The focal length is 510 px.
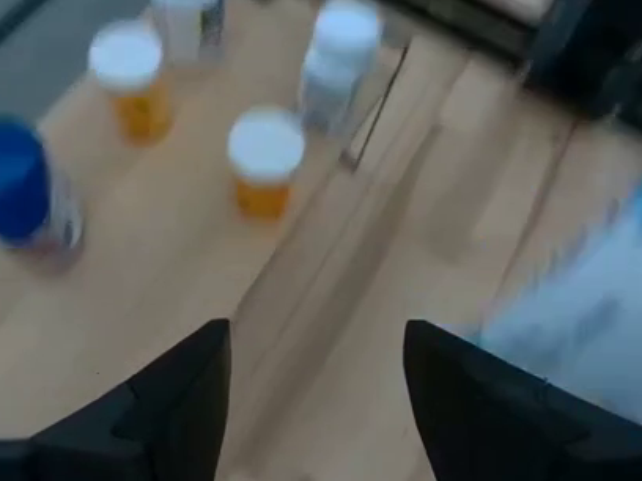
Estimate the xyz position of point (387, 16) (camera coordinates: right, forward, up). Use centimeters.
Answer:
(8.0, 64.4, 27.5)

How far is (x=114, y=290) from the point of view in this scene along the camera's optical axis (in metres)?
0.316

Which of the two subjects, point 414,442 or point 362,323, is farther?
point 362,323

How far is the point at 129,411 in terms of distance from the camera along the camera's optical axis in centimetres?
6.4

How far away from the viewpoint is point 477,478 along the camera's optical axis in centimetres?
7.8

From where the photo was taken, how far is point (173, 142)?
0.363 meters

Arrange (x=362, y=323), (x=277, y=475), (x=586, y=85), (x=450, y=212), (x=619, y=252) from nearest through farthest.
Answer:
(x=619, y=252)
(x=277, y=475)
(x=362, y=323)
(x=450, y=212)
(x=586, y=85)

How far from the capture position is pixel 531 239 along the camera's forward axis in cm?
55.0

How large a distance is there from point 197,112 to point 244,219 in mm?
93

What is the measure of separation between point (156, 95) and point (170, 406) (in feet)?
0.972

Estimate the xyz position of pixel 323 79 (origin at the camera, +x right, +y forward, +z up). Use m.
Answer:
(0.001, 0.335, 0.104)

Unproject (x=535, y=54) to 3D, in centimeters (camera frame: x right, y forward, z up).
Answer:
(24.8, 62.0, 21.6)

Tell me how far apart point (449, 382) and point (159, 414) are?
0.157 ft

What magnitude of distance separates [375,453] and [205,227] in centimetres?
25.3

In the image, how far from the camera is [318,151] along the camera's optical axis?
1.241 ft

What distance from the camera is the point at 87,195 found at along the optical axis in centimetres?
33.7

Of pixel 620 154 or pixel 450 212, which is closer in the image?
pixel 450 212

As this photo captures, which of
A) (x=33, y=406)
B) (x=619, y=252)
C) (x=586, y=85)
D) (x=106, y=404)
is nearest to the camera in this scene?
(x=106, y=404)

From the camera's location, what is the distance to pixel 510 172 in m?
0.579

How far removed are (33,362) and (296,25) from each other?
31.9cm

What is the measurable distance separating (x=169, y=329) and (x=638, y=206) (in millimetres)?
267

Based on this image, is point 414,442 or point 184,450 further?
point 414,442

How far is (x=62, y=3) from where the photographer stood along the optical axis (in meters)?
1.565
